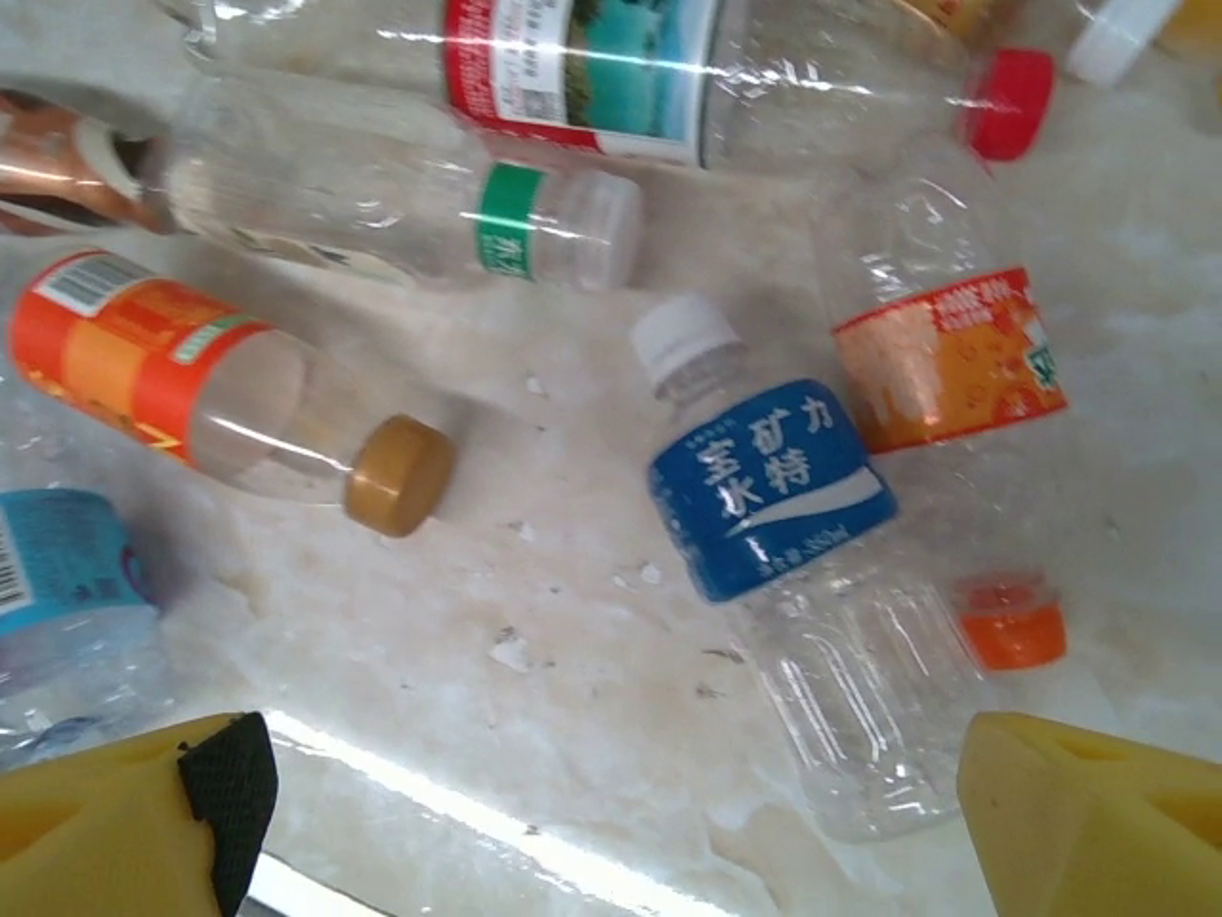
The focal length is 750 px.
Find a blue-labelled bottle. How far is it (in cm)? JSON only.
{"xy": [774, 501], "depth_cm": 19.7}
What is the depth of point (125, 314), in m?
0.248
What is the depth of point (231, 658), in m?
0.285
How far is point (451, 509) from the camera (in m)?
0.280
